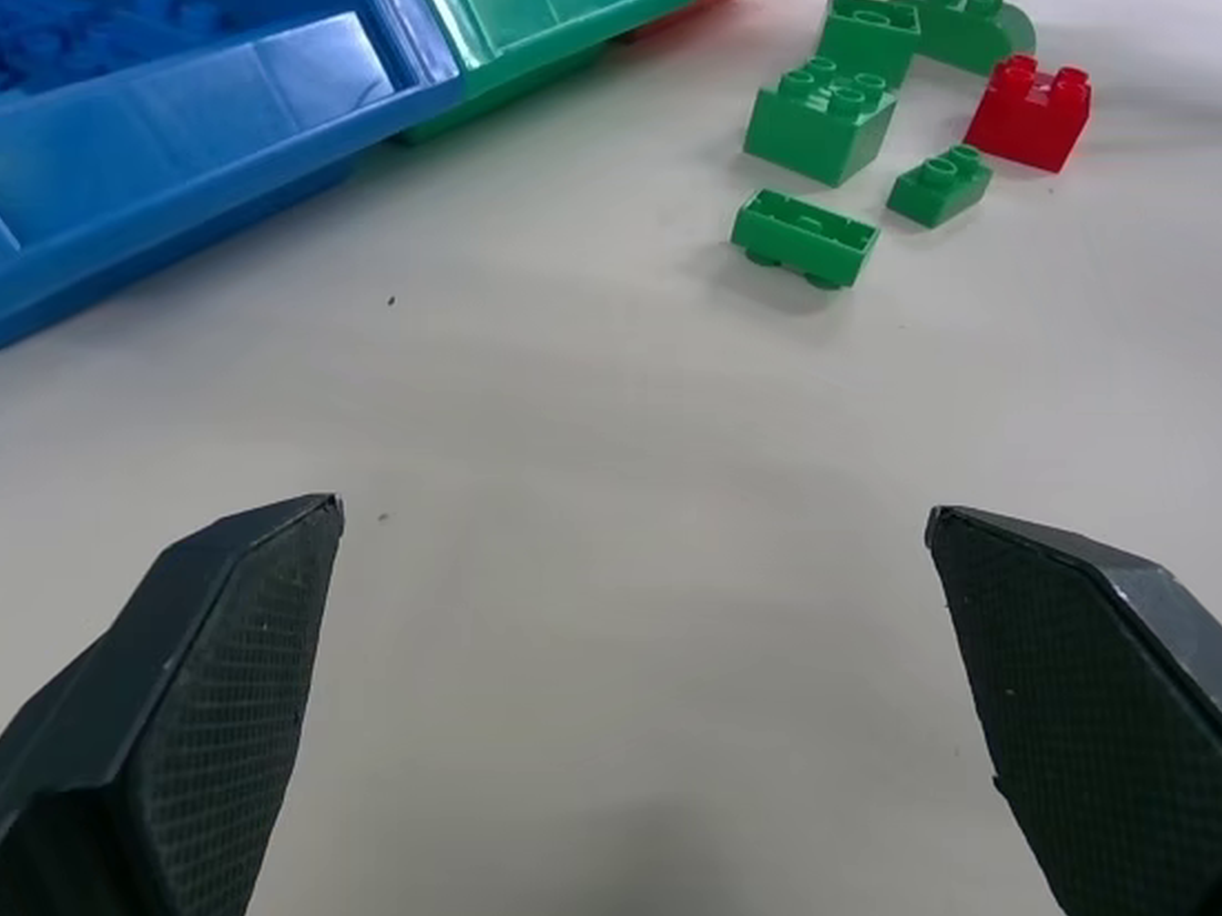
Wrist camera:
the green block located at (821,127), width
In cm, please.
Roughly 4.1 cm.
